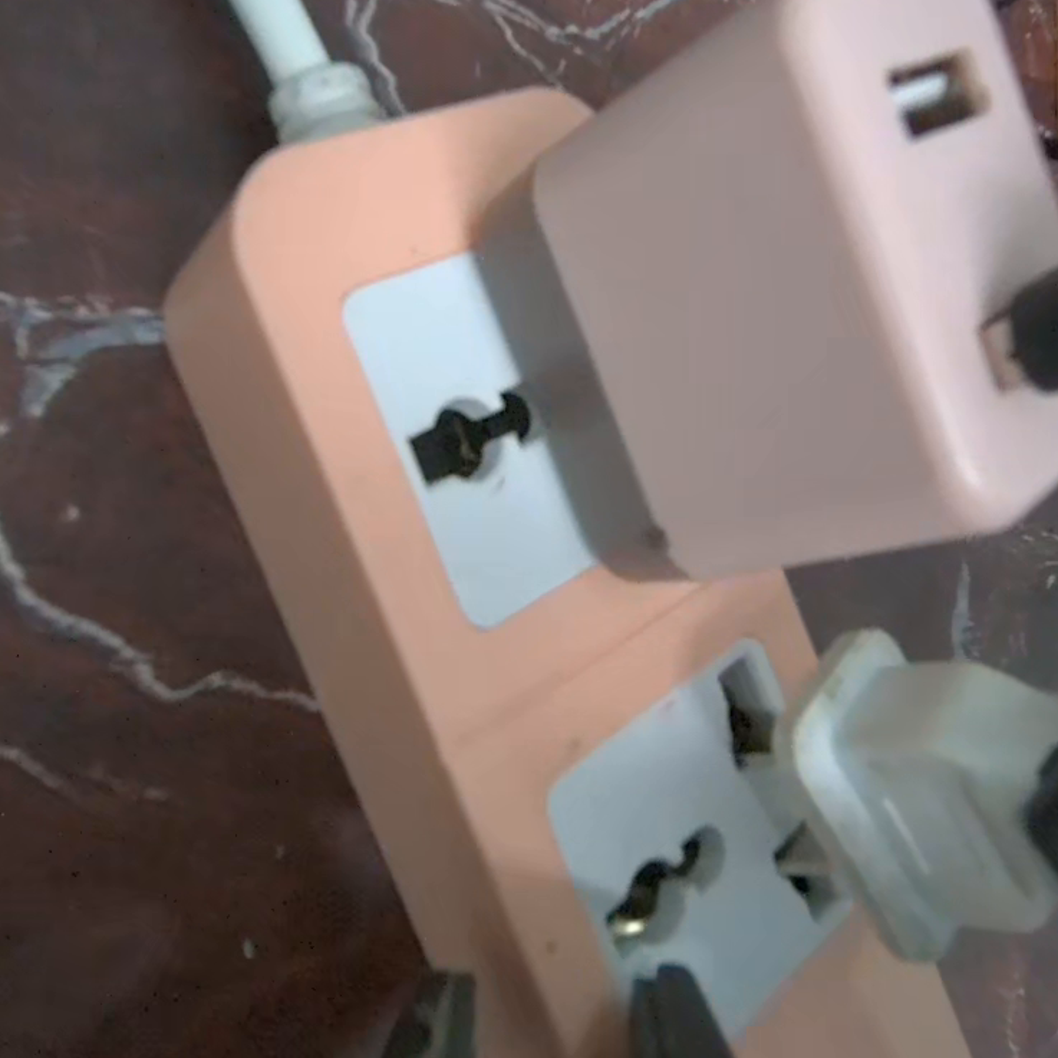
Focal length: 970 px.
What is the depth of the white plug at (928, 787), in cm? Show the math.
Real size ~ 2.8 cm
Opposite edges: (882, 931), (969, 662)
Size in the image = sqrt((969 - 882)**2 + (931 - 662)**2) = 283 px
Depth = focal length * real size / size in the image = 970 * 2.8 / 283 = 9.6 cm
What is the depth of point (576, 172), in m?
0.083
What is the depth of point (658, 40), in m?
0.162
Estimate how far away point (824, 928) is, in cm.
11.3
